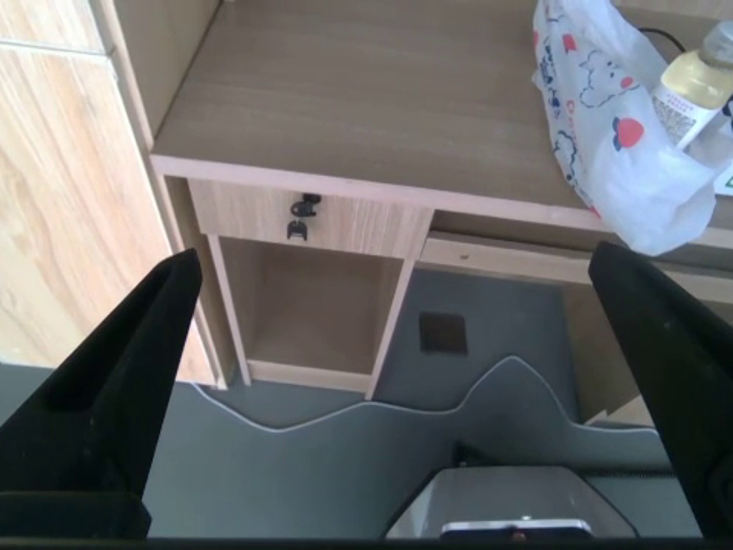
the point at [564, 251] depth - 62.3 cm
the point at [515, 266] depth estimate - 63.8 cm
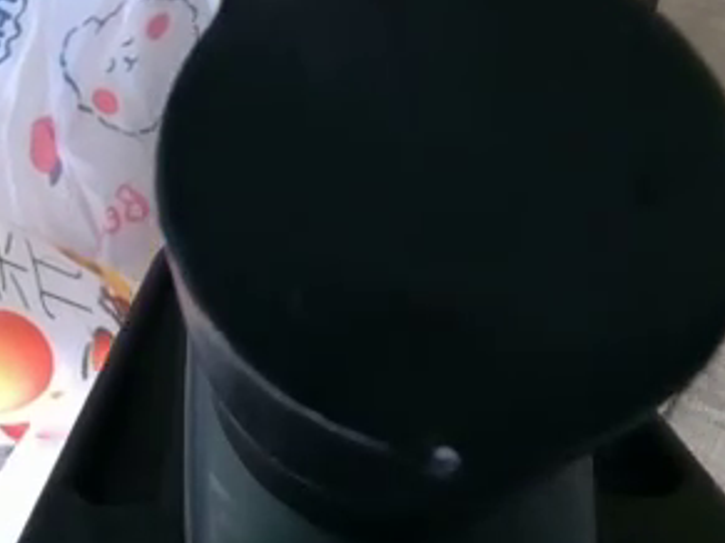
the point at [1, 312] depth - 21.2 cm
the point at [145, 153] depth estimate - 32.7 cm
